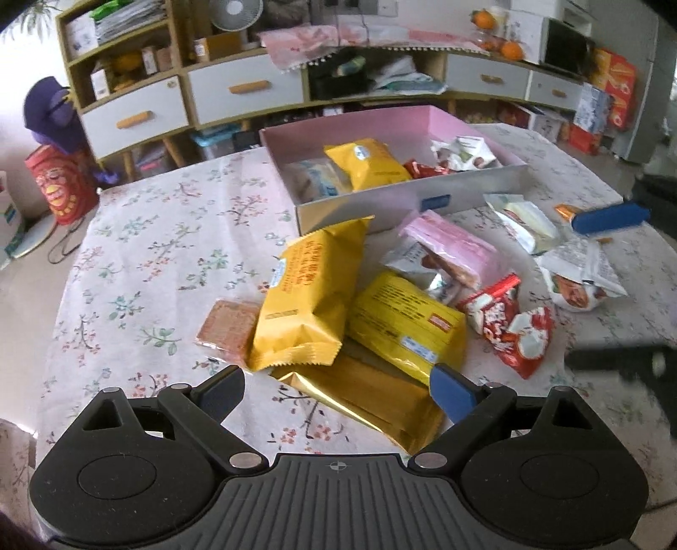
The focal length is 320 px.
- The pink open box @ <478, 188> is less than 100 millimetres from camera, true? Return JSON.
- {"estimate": false}
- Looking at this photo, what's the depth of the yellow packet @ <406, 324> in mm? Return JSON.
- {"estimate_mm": 187}
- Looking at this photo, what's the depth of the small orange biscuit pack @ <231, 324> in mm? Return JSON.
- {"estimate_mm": 194}
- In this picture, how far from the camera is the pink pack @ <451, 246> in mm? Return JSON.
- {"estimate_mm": 222}
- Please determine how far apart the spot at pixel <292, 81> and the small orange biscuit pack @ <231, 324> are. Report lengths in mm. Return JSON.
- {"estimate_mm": 966}
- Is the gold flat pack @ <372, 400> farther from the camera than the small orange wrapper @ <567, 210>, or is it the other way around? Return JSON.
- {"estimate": "small orange wrapper"}
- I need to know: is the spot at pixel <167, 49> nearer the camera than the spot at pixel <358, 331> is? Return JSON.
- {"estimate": false}
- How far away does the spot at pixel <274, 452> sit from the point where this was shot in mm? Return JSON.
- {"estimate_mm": 159}
